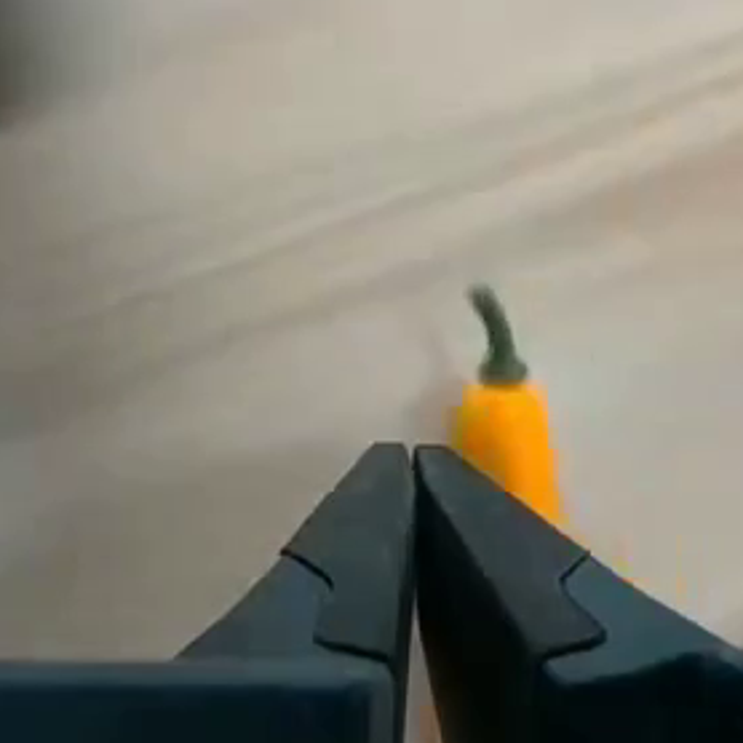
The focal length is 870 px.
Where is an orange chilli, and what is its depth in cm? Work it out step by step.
Location: (509, 418)
Opposite edges: (453, 416), (543, 401)
Apparent size = √((543 − 453)² + (416 − 401)²) = 91 px
Real size ≈ 1.3 cm
Depth = focal length × real size ÷ apparent size = 870 × 1.3 ÷ 91 = 12.4 cm
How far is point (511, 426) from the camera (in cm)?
12.4
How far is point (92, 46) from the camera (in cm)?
11.9
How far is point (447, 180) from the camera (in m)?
0.128
